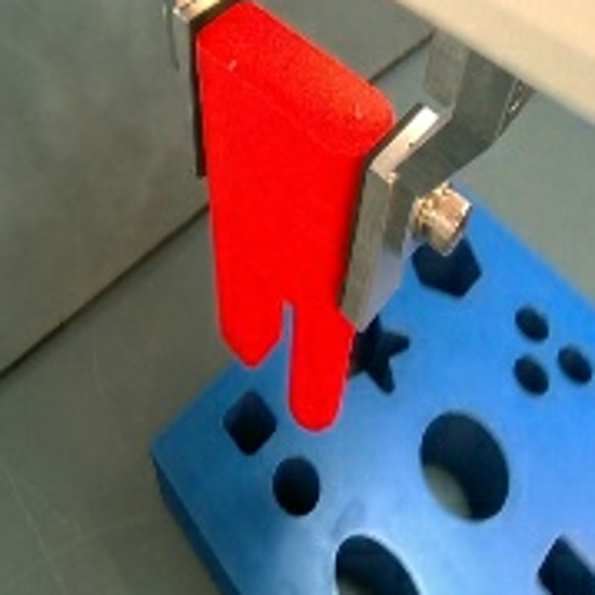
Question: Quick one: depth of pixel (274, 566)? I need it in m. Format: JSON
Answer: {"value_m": 0.225}

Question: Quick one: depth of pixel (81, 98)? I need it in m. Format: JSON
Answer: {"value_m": 0.317}

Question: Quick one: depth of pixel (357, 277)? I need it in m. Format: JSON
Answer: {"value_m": 0.129}

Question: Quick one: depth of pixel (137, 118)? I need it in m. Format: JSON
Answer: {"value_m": 0.341}

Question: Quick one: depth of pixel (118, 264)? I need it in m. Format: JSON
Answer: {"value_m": 0.344}

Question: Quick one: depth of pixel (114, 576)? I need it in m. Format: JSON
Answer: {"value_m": 0.262}

